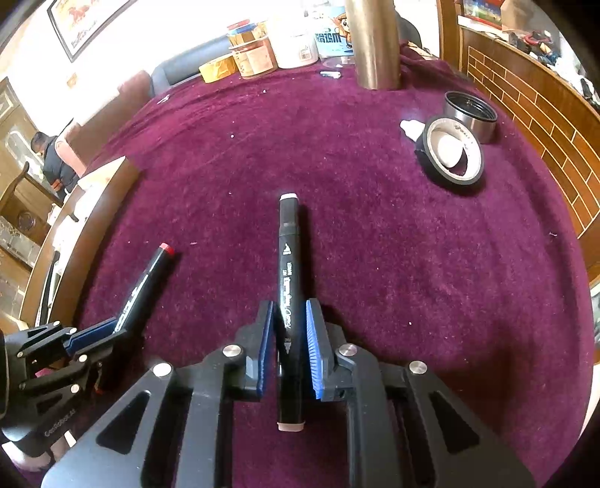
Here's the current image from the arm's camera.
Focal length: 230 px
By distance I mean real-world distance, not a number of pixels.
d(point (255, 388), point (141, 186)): 30.0 cm
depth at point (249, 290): 14.6 cm
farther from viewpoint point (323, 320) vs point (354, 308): Point (354, 308)
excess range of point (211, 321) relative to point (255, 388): 7.6 cm
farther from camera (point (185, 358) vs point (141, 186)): Point (141, 186)
